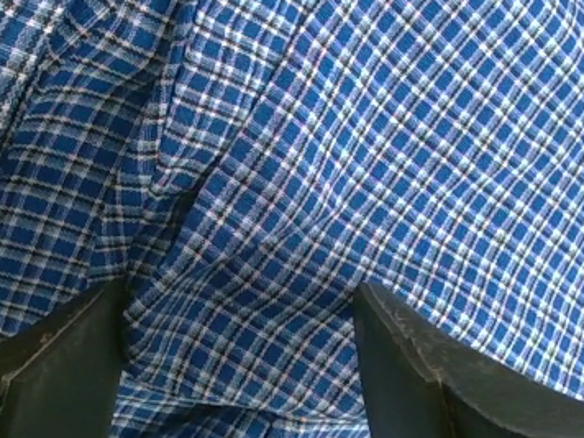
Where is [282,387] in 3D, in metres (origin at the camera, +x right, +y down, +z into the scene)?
(-0.002, 0.041, 0.157)

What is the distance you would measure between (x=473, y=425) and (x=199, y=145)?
0.283ft

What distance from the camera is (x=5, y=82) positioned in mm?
110

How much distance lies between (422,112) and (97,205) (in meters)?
0.082

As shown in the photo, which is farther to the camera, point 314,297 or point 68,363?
point 314,297

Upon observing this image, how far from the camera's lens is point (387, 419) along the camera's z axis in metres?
0.109

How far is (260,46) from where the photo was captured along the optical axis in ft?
0.445

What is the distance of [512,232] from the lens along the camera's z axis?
0.177 metres

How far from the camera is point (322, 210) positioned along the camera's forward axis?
0.503ft

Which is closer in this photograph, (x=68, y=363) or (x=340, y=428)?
(x=68, y=363)

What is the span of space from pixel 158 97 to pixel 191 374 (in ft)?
0.215

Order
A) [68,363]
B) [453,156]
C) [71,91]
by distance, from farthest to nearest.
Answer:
[453,156] > [71,91] > [68,363]

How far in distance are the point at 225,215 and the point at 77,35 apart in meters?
0.048

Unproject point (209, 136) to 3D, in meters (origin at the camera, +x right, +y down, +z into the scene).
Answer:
(-0.018, -0.018, 0.137)

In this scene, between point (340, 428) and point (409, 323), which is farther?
point (340, 428)

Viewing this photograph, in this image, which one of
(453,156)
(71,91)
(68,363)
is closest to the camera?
(68,363)

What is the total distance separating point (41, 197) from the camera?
140 millimetres

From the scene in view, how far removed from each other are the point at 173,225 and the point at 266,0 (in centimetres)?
5.2

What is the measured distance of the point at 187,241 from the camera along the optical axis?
0.142 metres

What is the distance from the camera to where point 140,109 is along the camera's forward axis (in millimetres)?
137

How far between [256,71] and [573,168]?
97 millimetres

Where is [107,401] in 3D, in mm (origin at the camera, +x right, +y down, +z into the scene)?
(-38, 37, 128)

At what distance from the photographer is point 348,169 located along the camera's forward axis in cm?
15.7
